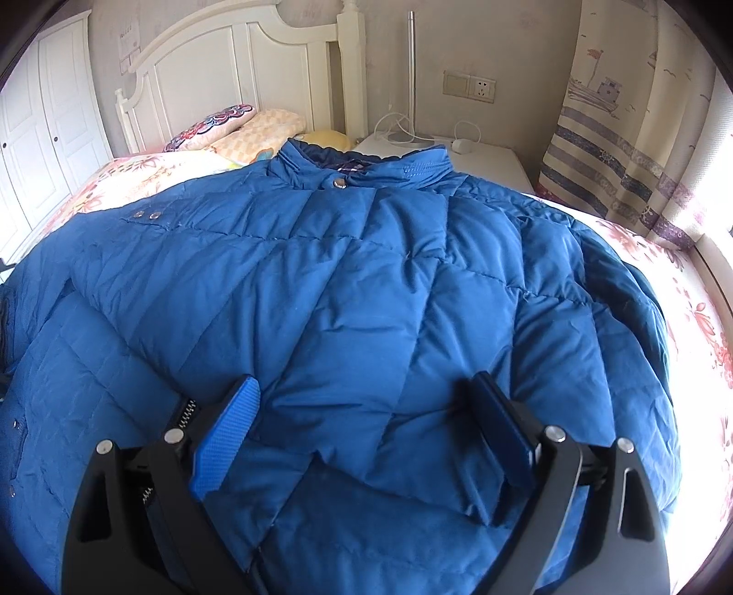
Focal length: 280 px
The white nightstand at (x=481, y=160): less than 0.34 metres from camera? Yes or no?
no
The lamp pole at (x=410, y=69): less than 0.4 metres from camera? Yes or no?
no
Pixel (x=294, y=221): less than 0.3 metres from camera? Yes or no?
yes
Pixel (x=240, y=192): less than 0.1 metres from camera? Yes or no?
no
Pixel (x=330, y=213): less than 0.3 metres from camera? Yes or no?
yes
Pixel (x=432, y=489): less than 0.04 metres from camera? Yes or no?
no
